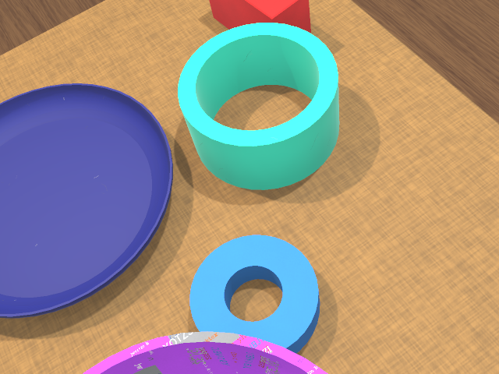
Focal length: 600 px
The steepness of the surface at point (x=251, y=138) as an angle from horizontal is 0 degrees.
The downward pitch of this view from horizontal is 57 degrees.
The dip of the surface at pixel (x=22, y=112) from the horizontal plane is 41 degrees.
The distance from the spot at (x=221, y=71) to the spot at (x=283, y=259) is 140 mm.
